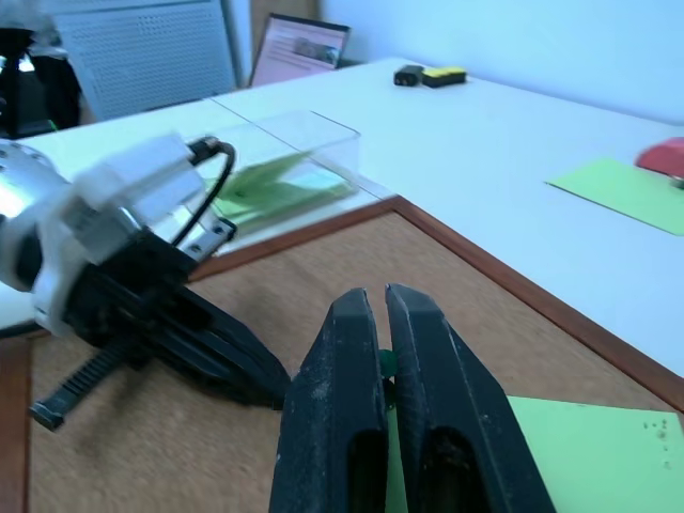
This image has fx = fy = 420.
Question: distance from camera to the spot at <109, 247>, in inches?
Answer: 6.4 inches.

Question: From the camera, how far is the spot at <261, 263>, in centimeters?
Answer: 29.0 centimeters.

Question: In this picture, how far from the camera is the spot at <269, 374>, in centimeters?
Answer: 19.2 centimeters.

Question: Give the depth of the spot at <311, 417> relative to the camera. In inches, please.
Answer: 2.4 inches.

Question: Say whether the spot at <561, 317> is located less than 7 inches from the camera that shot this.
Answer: Nope.

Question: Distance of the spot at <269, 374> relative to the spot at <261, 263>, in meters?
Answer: 0.113 meters.

